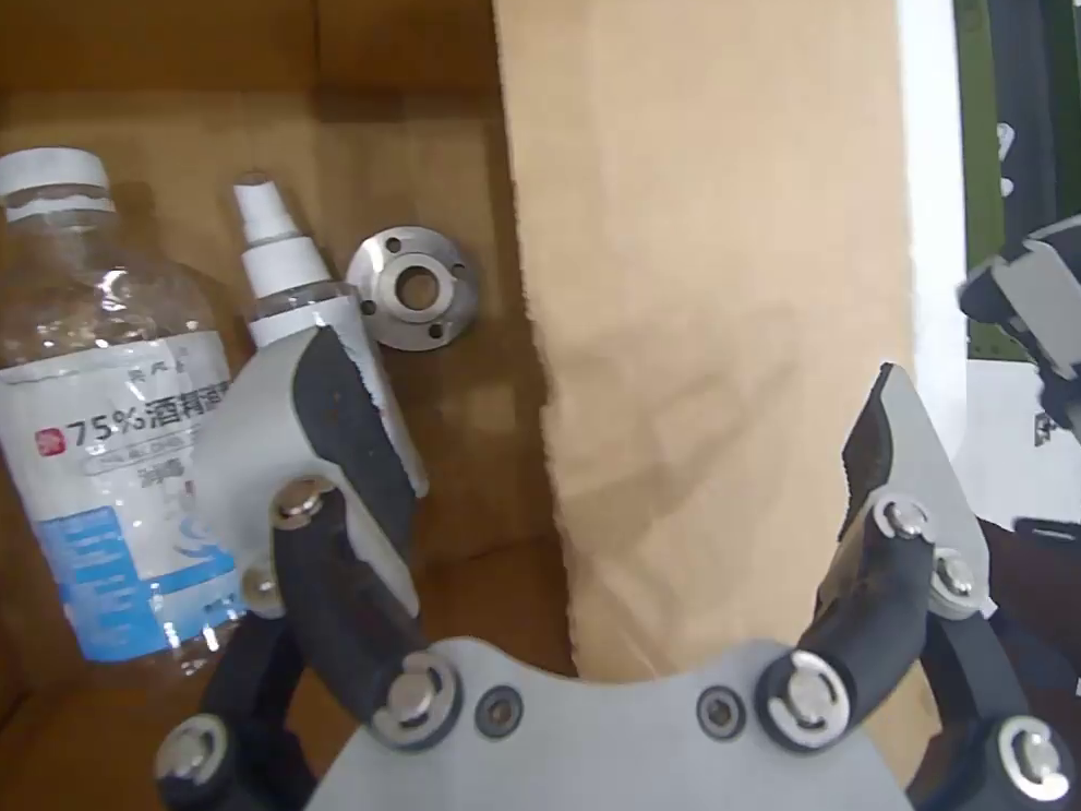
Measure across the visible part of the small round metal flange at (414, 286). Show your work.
Real size ≈ 5.8 cm
Edges: (388, 229), (442, 347)
Apparent size = √((442 − 388)² + (347 − 229)²) = 130 px
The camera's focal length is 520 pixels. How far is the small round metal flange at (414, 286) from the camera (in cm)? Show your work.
Distance = focal length × real size / apparent size = 520 × 5.8 / 130 = 23.2 cm
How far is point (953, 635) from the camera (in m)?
0.07
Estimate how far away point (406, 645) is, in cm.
6.4
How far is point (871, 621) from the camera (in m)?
0.06
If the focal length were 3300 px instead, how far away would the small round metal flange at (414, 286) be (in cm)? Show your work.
Distance = focal length × real size / apparent size = 3300 × 5.8 / 130 = 147.2 cm
